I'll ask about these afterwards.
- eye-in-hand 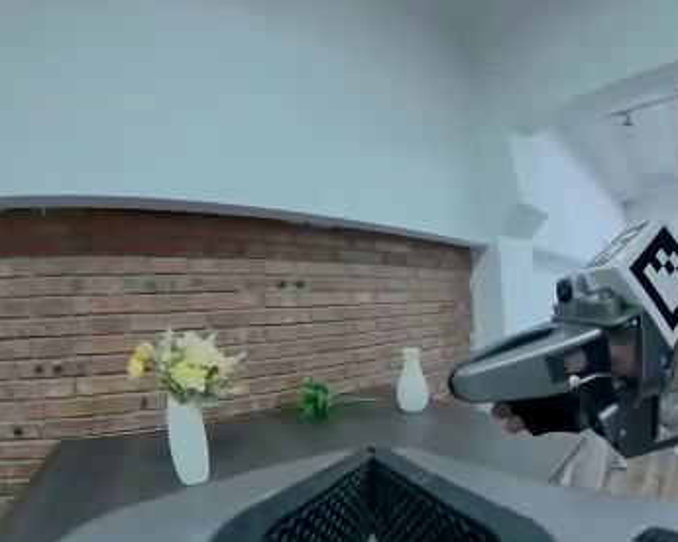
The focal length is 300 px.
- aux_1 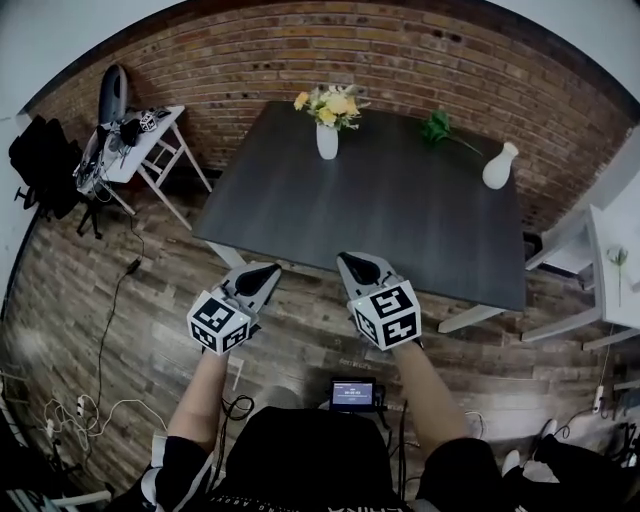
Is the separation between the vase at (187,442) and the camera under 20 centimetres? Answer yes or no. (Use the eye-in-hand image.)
no
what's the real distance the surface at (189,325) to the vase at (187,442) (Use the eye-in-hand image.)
Taking depth into account, the surface at (189,325) and the vase at (187,442) are 44.4 centimetres apart.
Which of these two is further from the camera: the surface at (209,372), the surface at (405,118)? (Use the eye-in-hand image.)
Of the surface at (209,372) and the surface at (405,118), the camera is farther from the surface at (405,118).
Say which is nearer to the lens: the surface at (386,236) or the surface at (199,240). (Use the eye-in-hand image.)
Measured from the camera, the closer of the surface at (386,236) and the surface at (199,240) is the surface at (199,240).
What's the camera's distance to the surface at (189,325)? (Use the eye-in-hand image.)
From the look of it, the surface at (189,325) is 89.1 centimetres from the camera.
